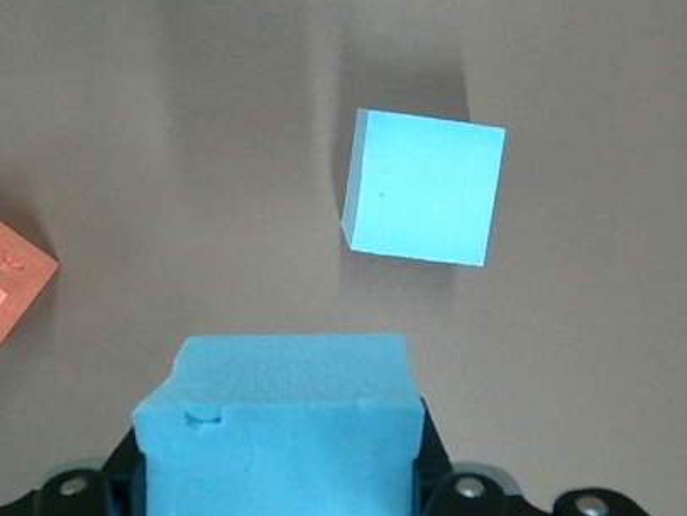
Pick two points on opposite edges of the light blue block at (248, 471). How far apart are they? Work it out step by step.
True span ≈ 5.4 cm
Endpoints: (146, 471), (418, 471)
Span in pixels = 418 - 146 = 272 px
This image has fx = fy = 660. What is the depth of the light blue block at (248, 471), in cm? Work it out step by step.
Distance from the camera = focal length × true span / span in pixels = 660 × 5.4 / 272 = 13.1 cm
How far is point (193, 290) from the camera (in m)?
0.347
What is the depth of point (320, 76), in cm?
33.3
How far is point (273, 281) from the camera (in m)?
0.348
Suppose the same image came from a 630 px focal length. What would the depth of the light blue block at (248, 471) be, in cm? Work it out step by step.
Distance from the camera = focal length × true span / span in pixels = 630 × 5.4 / 272 = 12.5 cm
